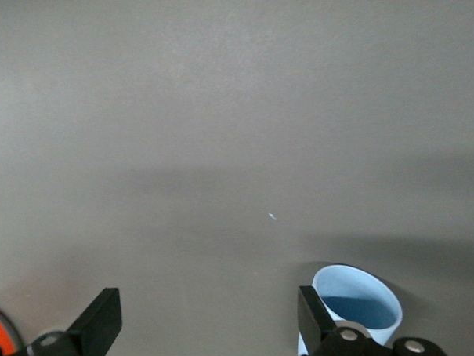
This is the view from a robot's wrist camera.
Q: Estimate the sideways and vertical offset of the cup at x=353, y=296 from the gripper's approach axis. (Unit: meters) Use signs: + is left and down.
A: (-0.136, 0.056)
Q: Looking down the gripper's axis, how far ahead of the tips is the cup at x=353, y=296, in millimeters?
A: 139
